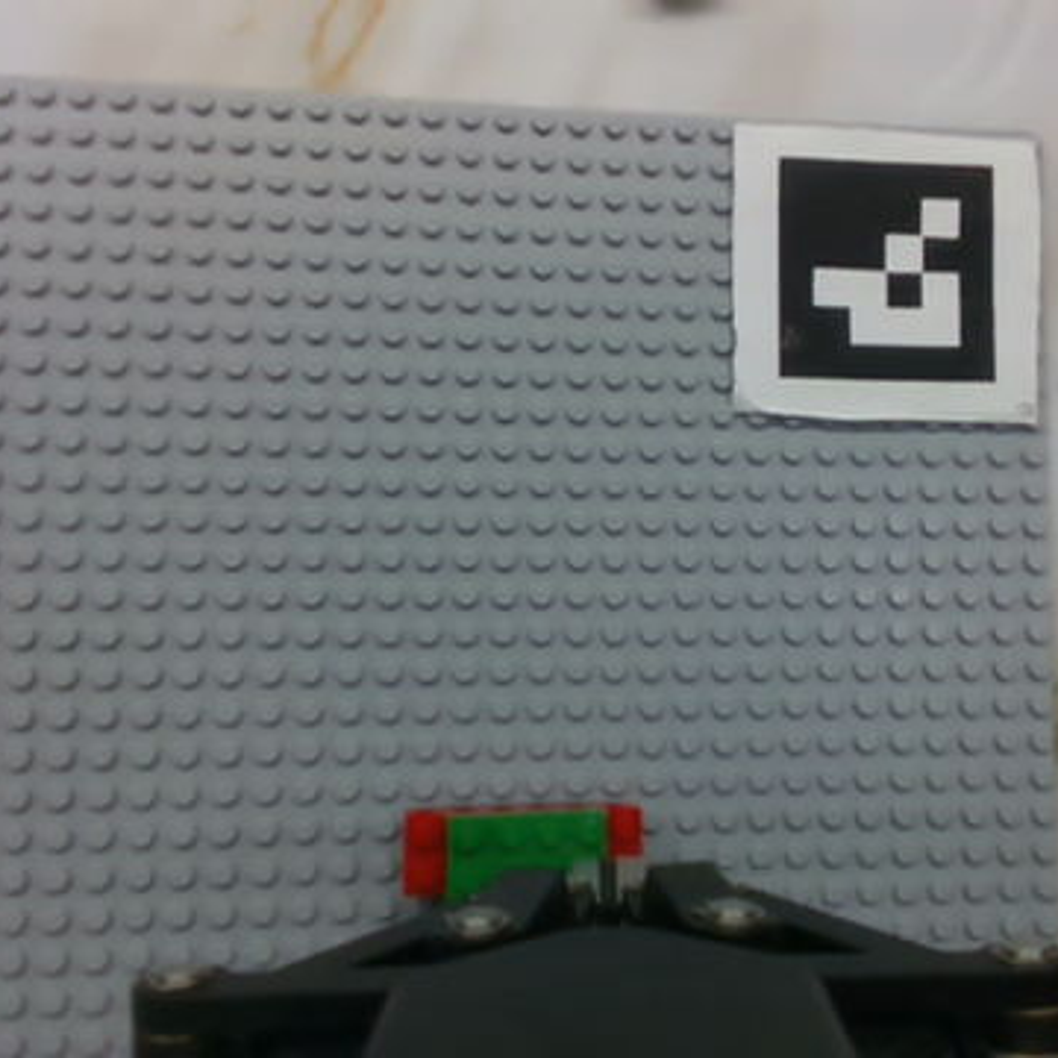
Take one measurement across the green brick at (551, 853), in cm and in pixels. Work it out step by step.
Actual size ≈ 3.0 cm
Edges: (452, 858), (605, 851)
Size in pixels = √((605 - 452)² + (858 - 851)²) = 153 px
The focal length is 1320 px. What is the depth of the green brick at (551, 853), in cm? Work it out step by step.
Depth = focal length × actual size / size in pixels = 1320 × 3.0 / 153 = 25.9 cm
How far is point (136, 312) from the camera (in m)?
0.28
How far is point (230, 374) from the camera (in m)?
0.28
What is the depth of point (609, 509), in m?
0.29
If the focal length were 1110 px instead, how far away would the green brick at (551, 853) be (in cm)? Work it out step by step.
Depth = focal length × actual size / size in pixels = 1110 × 3.0 / 153 = 21.8 cm
